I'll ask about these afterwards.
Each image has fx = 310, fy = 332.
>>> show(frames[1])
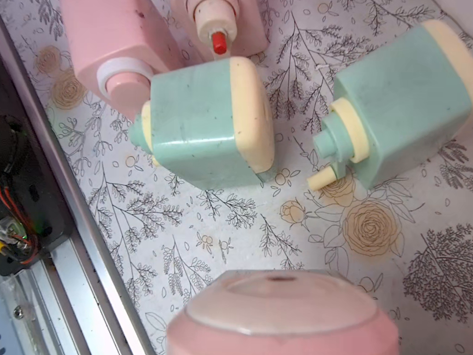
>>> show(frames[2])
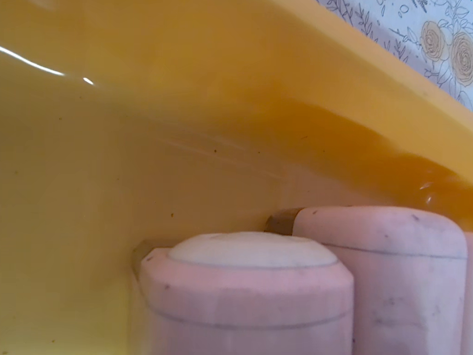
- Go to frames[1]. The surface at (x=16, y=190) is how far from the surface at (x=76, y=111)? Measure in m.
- It's about 0.081 metres.
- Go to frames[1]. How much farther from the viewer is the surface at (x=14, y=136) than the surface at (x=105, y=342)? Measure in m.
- Close to 0.050 metres.
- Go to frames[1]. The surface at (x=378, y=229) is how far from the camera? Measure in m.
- I'd say 0.208 metres.
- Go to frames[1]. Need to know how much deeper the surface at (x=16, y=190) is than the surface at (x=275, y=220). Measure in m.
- 0.058 metres more distance.
